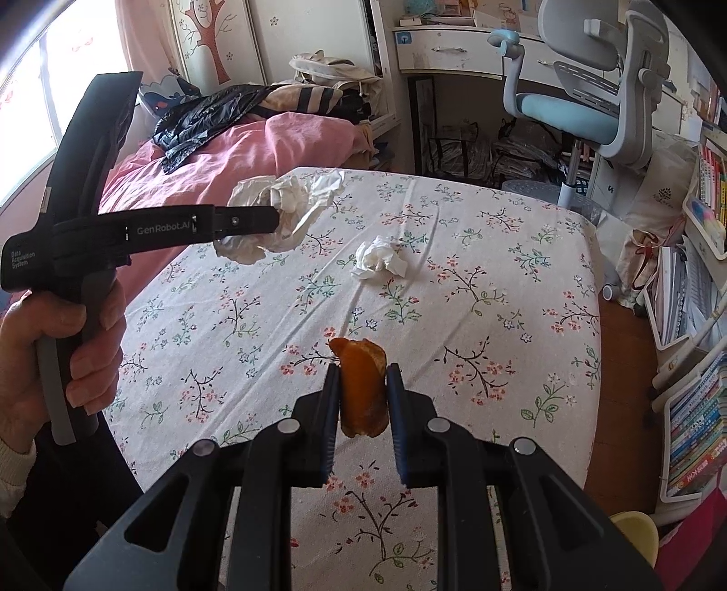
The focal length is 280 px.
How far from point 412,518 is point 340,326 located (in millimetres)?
152

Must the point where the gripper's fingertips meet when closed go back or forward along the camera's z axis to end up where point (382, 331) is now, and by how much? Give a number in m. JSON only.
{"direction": "forward", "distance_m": 0.086}

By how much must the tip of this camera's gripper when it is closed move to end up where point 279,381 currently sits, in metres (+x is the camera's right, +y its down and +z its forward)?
(-0.063, 0.020, 0.067)

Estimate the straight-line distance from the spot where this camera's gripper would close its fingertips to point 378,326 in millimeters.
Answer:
93

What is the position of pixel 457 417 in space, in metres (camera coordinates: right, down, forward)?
(0.059, 0.070, 0.160)

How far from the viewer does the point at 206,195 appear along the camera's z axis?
399 mm

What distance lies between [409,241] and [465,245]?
5.8cm

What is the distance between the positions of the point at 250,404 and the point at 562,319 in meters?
0.26

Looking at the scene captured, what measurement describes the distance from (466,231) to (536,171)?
121.3cm

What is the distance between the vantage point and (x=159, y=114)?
83.6cm

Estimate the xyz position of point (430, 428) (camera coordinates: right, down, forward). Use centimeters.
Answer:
(2.0, 3.7, 7.7)

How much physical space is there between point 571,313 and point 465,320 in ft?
0.33

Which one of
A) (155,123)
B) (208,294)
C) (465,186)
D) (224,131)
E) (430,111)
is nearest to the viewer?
(208,294)

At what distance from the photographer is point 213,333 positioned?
0.24 m

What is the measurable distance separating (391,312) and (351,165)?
23.41 inches

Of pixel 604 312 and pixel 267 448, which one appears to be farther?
pixel 604 312

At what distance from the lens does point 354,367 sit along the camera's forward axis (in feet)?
0.37

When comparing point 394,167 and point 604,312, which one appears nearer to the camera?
point 604,312

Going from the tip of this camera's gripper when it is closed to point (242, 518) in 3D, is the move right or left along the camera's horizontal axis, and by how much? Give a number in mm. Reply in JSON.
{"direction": "left", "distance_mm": 28}

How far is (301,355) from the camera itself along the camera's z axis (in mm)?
210

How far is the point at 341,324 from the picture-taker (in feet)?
0.74

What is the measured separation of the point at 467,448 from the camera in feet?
0.22

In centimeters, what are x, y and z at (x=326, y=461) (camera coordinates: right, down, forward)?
(-1.1, 4.5, 7.1)

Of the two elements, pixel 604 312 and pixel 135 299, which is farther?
pixel 135 299

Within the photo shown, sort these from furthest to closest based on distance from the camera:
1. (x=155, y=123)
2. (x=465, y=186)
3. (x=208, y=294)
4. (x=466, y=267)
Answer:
1. (x=155, y=123)
2. (x=465, y=186)
3. (x=208, y=294)
4. (x=466, y=267)

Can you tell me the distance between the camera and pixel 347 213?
0.34m

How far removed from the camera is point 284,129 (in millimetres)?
555
